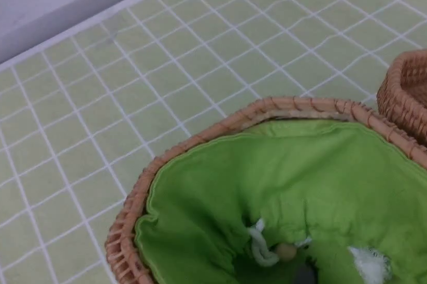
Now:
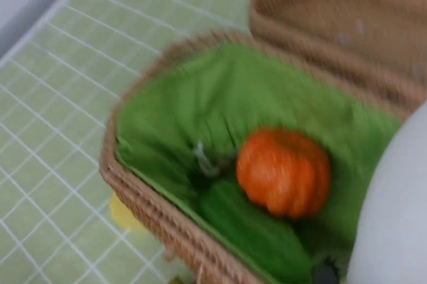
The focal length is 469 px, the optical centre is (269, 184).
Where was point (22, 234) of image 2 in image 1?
[7, 259]
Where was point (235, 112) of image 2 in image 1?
[323, 201]
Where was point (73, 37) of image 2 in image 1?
[148, 32]
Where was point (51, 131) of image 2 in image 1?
[84, 136]
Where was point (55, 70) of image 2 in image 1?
[114, 63]
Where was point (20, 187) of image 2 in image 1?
[26, 193]
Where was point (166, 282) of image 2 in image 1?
out of view
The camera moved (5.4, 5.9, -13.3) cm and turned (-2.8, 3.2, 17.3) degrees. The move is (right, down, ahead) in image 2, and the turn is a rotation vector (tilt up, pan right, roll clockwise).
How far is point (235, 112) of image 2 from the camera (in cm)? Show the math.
In image 1: (323, 201)
Lens distortion: small
With the camera's turn undone = (323, 201) rotated by (2.8, -3.2, -17.3) degrees = (296, 166)
Disparity in x = 296 - 235 = 61 px
Pixels from centre = 296 - 269 = 27 px
Depth = (focal length * move right - pixels from centre * move ahead) / disparity = (469 * 5.4 - 27 * (-13.3)) / 61 = (2532.6 - (-359.1)) / 61 = 2891.7 / 61 = 47.4 cm
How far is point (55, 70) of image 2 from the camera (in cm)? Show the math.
In image 1: (114, 63)
Lens distortion: small
With the camera's turn undone = (114, 63) rotated by (2.8, -3.2, -17.3) degrees = (49, 93)
Disparity in y = 93 - 70 = 23 px
Pixels from centre = 93 - 184 = -91 px
Depth = (focal length * move down - pixels from centre * move ahead) / disparity = (469 * 5.9 - (-91) * (-13.3)) / 23 = (2767.1 - 1210.3) / 23 = 1556.8 / 23 = 67.7 cm
